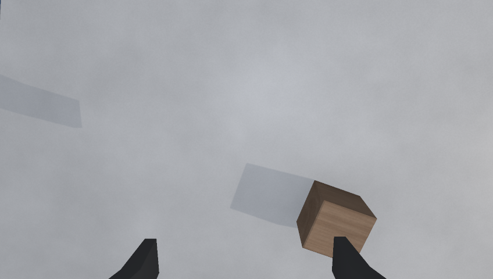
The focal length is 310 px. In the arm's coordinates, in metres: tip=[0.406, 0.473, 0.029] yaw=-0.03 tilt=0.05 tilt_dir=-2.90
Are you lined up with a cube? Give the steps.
Cube: at (333, 219)
Where the gripper would land: (251, 171)
Gap right in the image ≈ 0.048 m
Gap up in the image ≈ -0.017 m
Image right, in the arm's axes = (cos(yaw), sin(yaw)) = (cos(-0.03), sin(-0.03)) = (1.000, -0.030)
Image up, in the arm's axes = (-sin(yaw), cos(yaw)) = (0.030, 1.000)
Move = gap right × image right + gap up × image up = 0.048 × (1.000, -0.030) + (-0.017) × (0.030, 1.000) = (0.047, -0.018) m
New position = tip + move = (0.406, 0.473) + (0.047, -0.018) = (0.453, 0.455) m
Distance to move = √(0.047² + (-0.018)²) = 0.050 m
Lined up (within 0.02 m)? 0.050 ≥ 0.02, so no
